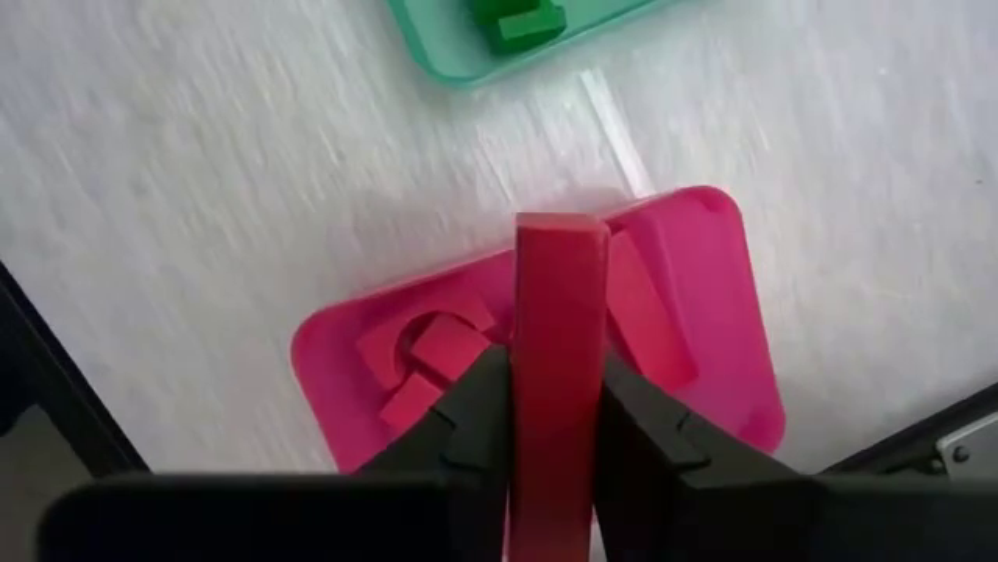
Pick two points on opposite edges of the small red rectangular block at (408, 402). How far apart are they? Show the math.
Real span ≈ 2.8 cm
Endpoints: (387, 424), (429, 382)
Span in the image = √((429 − 387)² + (424 − 382)²) = 59 px
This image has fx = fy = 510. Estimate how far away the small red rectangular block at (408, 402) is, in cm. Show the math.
Distance = focal length × real span / span in the image = 510 × 2.8 / 59 = 24.2 cm
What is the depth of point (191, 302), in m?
0.261
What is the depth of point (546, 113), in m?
0.256
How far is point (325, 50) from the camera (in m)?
0.242
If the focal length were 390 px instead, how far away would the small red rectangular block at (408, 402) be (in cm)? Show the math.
Distance = focal length × real span / span in the image = 390 × 2.8 / 59 = 18.5 cm
